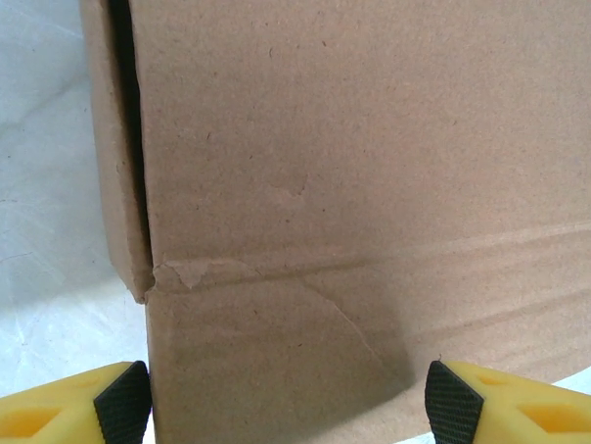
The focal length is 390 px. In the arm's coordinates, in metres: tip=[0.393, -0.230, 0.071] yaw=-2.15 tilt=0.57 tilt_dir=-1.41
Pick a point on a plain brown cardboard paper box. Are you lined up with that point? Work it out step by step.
Plain brown cardboard paper box: at (364, 186)
Where the gripper would land: (287, 382)
Error right in the image: about 0.019 m
Error up in the image: about 0.047 m
Image right, in the arm's axes = (cos(yaw), sin(yaw)) = (cos(-2.15), sin(-2.15)) = (-0.547, -0.837)
Image up, in the arm's axes = (-sin(yaw), cos(yaw)) = (0.837, -0.547)
Move = error right * image right + error up * image up = 0.019 * (-0.547, -0.837) + 0.047 * (0.837, -0.547) = (0.029, -0.042) m
New position = tip + move = (0.393, -0.230) + (0.029, -0.042) = (0.422, -0.272) m
Length of the move = sqrt(0.029^2 + (-0.042)^2) = 0.051 m
Lined up (within 0.02 m)? 0.051 >= 0.02, so no
